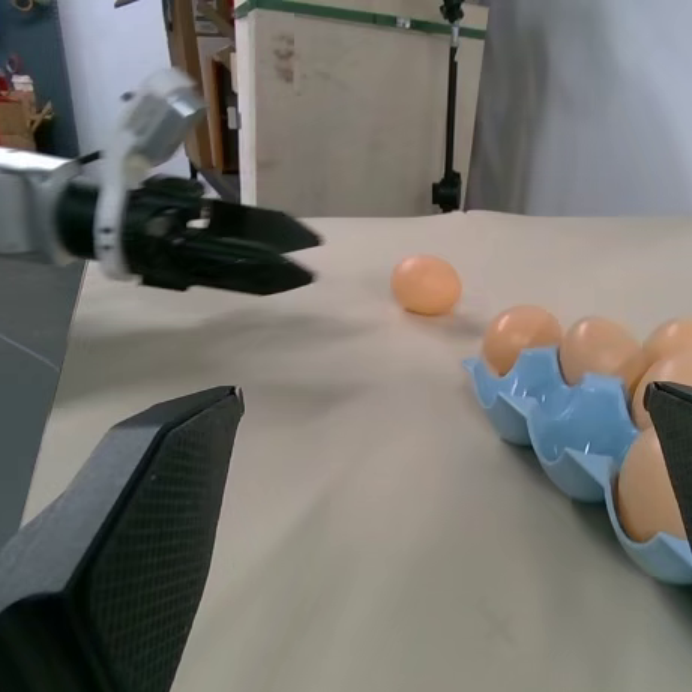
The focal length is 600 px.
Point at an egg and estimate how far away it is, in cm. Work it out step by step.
Location: (424, 281)
Edge pixels: (392, 285), (461, 285)
Apparent size = 461 - 392 = 69 px
Physical size ≈ 4.9 cm
Distance from the camera = focal length * physical size / apparent size = 600 * 4.9 / 69 = 42.6 cm
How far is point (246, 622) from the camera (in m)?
0.179
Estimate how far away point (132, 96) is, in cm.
31.2
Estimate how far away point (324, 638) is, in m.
0.175
